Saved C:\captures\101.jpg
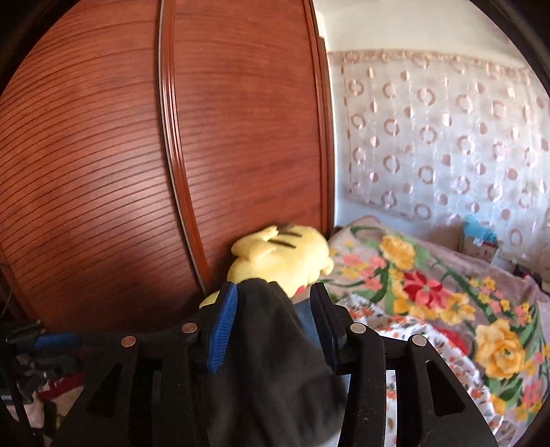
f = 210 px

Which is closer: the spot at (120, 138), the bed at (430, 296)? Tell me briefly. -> The spot at (120, 138), it seems.
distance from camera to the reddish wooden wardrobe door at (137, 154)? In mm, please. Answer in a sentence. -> It's about 477 millimetres away.
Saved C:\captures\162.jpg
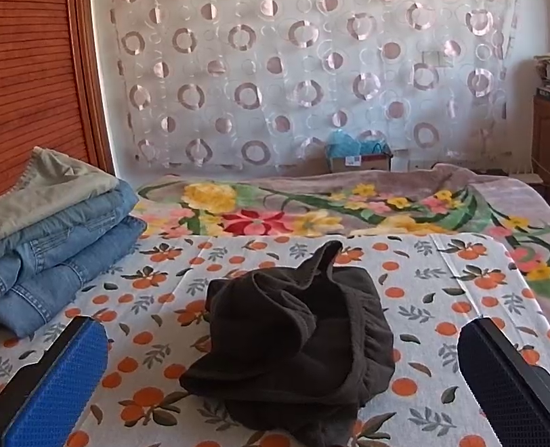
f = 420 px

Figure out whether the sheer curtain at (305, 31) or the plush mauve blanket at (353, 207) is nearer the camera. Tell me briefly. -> The plush mauve blanket.
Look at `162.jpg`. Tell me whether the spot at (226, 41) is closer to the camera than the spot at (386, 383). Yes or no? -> No.
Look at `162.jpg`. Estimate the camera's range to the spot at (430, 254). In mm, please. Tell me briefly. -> Depth: 350 millimetres.
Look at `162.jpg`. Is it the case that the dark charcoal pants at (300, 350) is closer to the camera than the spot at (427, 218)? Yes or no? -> Yes.
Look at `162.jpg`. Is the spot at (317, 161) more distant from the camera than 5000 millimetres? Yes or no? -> No.
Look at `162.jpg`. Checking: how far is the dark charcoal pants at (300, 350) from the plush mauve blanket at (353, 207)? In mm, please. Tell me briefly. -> Looks like 1018 millimetres.
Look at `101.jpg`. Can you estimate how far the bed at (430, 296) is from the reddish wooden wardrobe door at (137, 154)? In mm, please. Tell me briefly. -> Just about 1088 millimetres.
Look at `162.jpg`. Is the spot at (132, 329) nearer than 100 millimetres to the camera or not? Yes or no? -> No.
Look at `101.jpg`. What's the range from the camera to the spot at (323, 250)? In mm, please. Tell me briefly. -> About 761 millimetres from the camera.
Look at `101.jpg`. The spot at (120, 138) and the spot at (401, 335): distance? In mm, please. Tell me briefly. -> Just about 920 millimetres.
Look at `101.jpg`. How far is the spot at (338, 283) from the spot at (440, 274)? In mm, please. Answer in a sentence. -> It comes to 494 millimetres.
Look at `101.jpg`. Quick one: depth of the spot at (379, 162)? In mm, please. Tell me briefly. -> Roughly 1544 millimetres.
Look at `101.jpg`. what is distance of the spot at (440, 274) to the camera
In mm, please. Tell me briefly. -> Roughly 708 millimetres.
